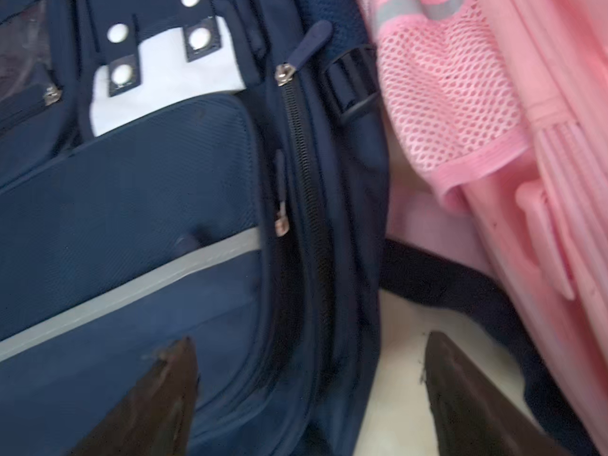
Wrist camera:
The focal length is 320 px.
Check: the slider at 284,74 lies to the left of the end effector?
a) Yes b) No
a
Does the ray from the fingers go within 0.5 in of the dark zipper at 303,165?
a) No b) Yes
a
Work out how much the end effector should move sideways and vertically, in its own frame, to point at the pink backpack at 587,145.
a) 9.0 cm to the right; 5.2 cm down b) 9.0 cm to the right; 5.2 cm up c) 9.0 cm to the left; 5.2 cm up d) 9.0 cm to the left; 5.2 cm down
b
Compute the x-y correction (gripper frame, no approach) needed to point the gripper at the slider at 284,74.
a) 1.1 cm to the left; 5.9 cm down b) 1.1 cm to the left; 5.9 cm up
b
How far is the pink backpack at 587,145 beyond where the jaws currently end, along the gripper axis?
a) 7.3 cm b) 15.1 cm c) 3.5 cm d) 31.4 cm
c
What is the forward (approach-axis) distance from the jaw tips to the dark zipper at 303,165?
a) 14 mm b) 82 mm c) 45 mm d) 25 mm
b
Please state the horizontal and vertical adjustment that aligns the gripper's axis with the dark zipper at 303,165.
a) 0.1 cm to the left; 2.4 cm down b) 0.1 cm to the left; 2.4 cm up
b
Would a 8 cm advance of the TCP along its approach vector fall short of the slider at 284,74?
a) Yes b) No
a
